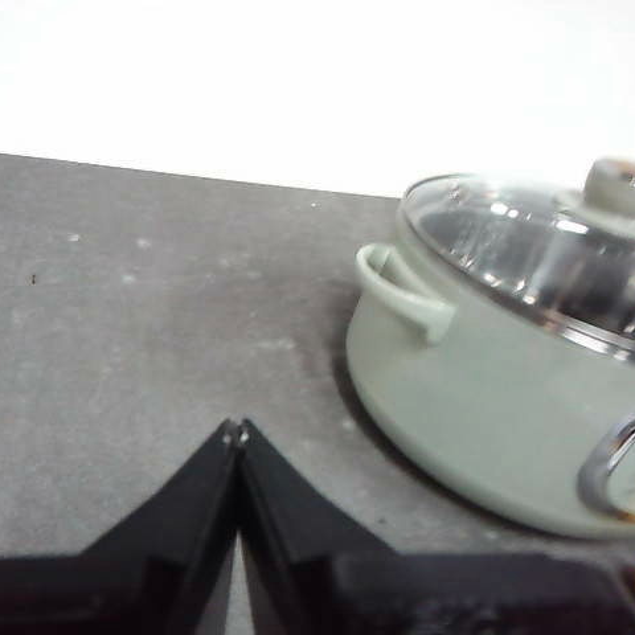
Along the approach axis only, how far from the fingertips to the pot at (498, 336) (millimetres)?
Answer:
approx. 172 millimetres
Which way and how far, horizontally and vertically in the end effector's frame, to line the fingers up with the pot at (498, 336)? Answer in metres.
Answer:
0.135 metres to the right, 0.046 metres down
